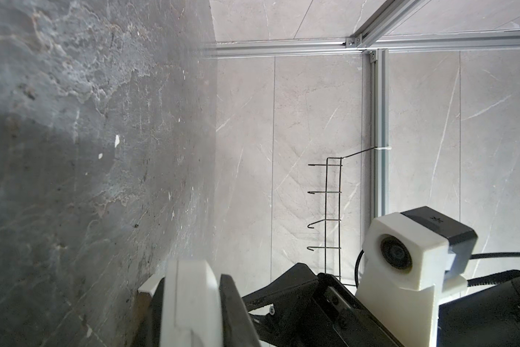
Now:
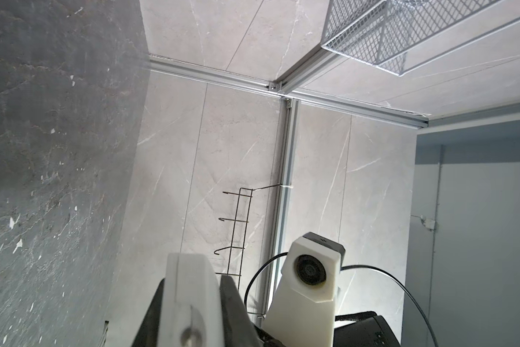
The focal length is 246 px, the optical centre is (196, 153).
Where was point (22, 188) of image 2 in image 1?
[170, 169]
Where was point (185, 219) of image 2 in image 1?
[272, 197]
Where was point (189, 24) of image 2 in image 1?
[254, 0]
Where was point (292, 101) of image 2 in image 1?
[377, 53]
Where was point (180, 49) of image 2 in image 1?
[245, 29]
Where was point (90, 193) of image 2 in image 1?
[197, 176]
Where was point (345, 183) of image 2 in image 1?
[460, 134]
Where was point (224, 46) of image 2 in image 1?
[292, 13]
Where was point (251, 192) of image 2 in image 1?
[340, 160]
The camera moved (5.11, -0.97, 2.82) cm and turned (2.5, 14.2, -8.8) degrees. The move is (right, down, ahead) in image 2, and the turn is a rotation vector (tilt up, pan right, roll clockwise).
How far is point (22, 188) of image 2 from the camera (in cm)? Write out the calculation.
Same point in image 1: (170, 169)
Lens distortion: small
Corrected for the turn = (170, 169) rotated by (-2.5, -14.2, 8.8) degrees = (102, 172)
Parallax in x = 102 - 22 = 80 px
Pixels from centre = 102 - 196 = -94 px
Depth = (focal length * move right - pixels from centre * move ahead) / parallax = (246 * 5.11 - (-94) * 2.82) / 80 = (1257.06 - (-265.08)) / 80 = 1522.14 / 80 = 19.0 cm
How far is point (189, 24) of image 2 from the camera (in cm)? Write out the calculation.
Same point in image 1: (254, 0)
Lens distortion: small, but non-square pixels can throw off triangulation
Estimated depth ≈ 56.1 cm
